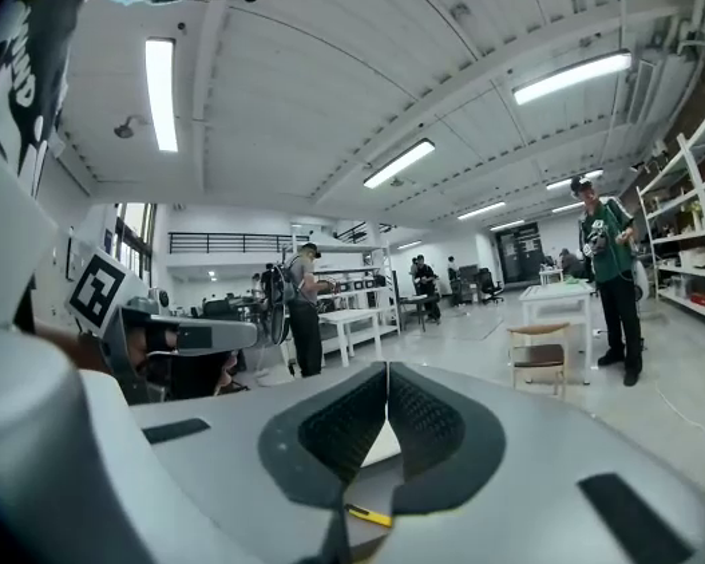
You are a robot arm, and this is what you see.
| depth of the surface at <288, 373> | 286.1 centimeters |
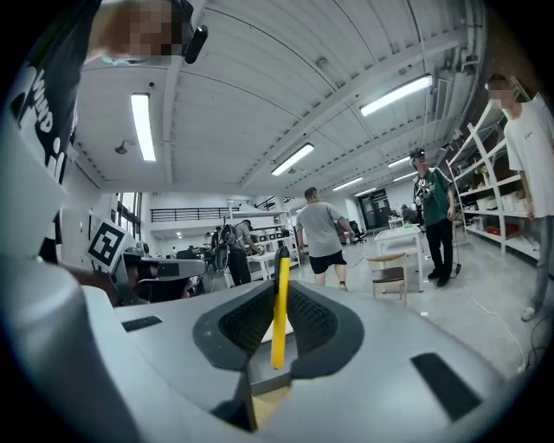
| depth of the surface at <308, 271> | 342.2 centimeters |
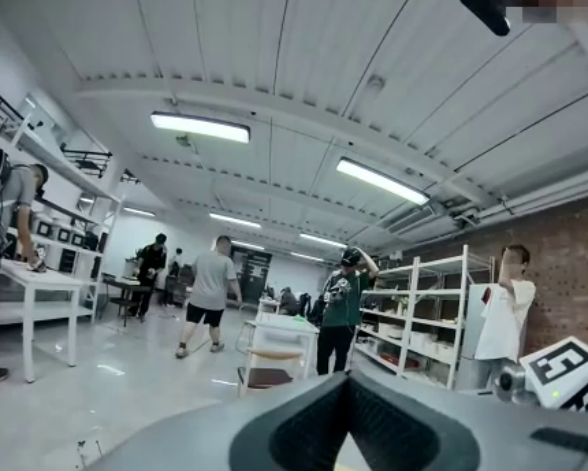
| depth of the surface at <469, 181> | 215.6 centimeters |
